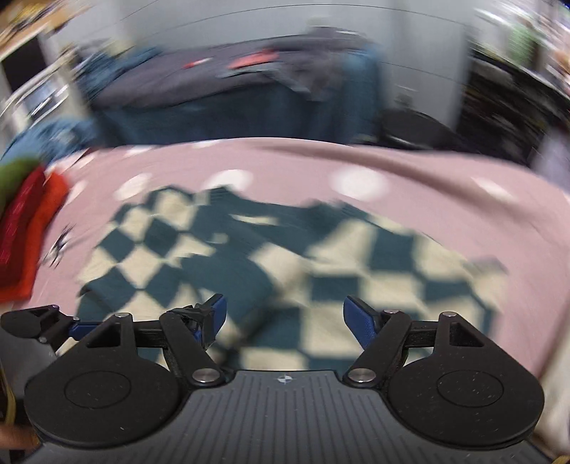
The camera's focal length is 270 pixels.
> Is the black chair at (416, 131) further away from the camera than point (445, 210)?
yes
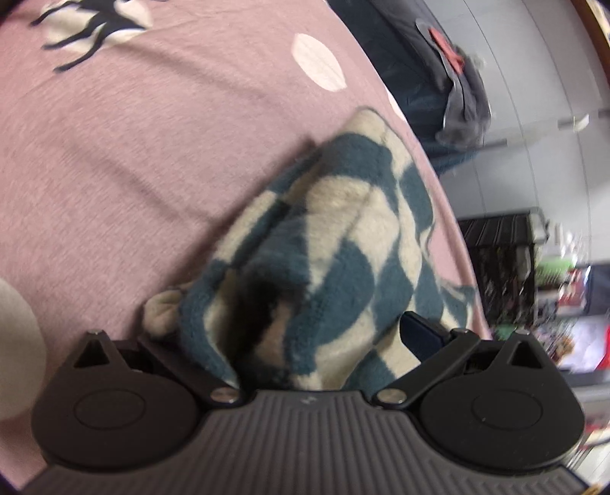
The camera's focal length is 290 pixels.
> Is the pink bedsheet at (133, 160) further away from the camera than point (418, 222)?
no
